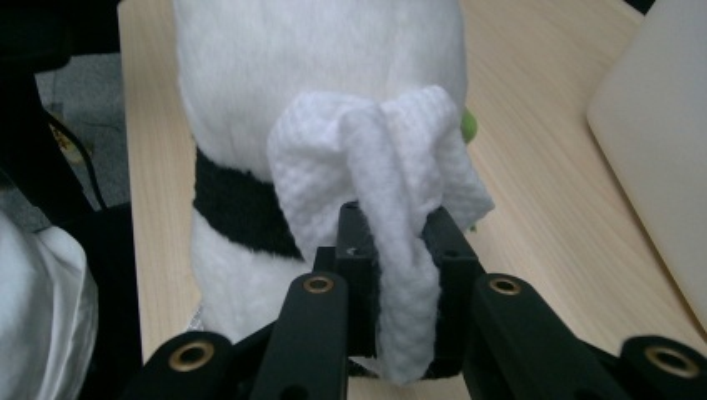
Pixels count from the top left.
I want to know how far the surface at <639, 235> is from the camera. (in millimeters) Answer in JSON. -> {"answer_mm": 281}
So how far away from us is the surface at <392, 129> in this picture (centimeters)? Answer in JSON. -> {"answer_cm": 9.3}
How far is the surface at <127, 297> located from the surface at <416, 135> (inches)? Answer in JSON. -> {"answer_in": 14.7}
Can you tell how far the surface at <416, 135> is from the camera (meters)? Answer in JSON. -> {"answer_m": 0.092}
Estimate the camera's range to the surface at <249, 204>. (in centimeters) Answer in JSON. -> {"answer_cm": 14.5}
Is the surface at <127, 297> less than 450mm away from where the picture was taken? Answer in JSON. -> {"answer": true}
